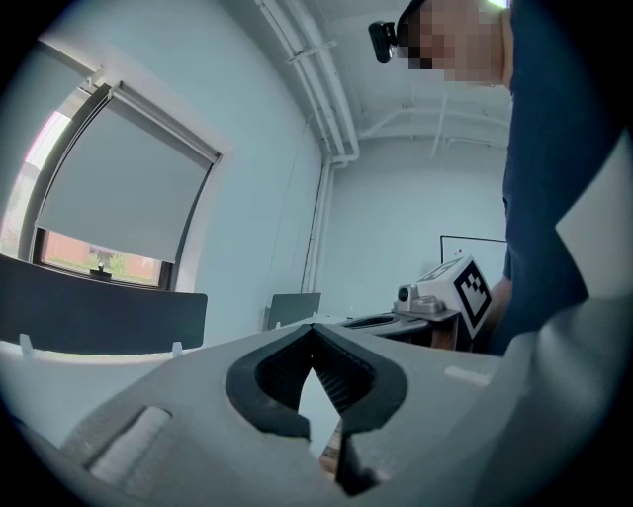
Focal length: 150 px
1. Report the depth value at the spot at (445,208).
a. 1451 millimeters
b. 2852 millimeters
a
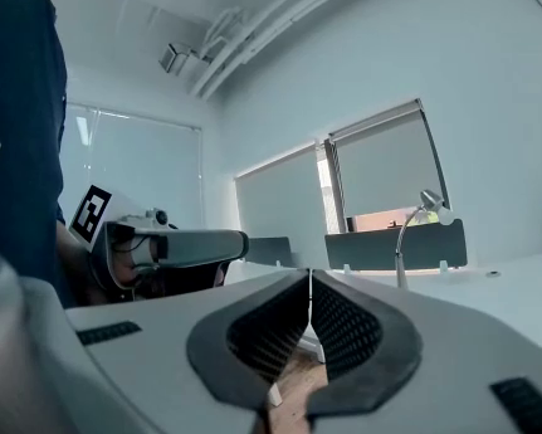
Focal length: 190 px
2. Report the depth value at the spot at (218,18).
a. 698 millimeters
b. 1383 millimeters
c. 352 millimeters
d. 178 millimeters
b
